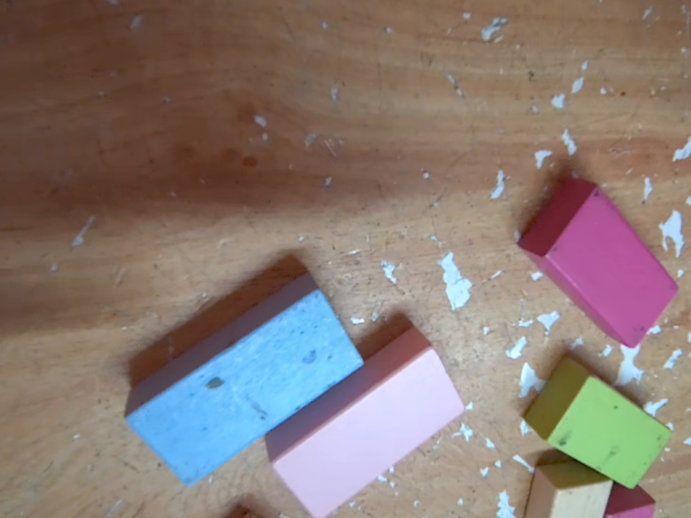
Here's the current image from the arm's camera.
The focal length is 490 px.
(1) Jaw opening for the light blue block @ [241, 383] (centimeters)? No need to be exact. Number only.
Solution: 3
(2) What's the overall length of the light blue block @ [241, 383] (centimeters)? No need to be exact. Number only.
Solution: 6
